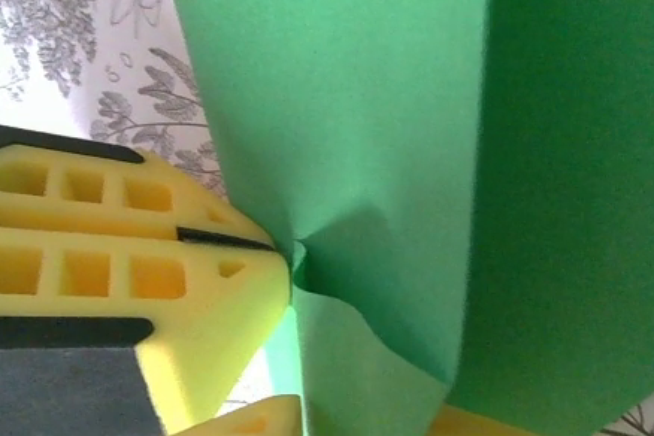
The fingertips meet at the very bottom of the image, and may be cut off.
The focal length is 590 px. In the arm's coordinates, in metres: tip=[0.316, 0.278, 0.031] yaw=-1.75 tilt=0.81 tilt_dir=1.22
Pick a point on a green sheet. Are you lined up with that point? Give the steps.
Green sheet: at (453, 39)
Spot straight below the gripper: (340, 418)
Error right in the picture ≈ 0.009 m
Error up in the picture ≈ 0.058 m
Picture right, in the arm's axes = (cos(yaw), sin(yaw)) = (cos(-1.75), sin(-1.75)) = (-0.178, -0.984)
Picture up, in the arm's axes = (-sin(yaw), cos(yaw)) = (0.984, -0.178)
Move = error right · picture right + error up · picture up = 0.009 · (-0.178, -0.984) + 0.058 · (0.984, -0.178) = (0.055, -0.019) m
New position = tip + move = (0.316, 0.278) + (0.055, -0.019) = (0.371, 0.259) m
Distance to move = √(0.055² + (-0.019)²) = 0.058 m
Lined up (within 0.02 m)? 0.058 ≥ 0.02, so no
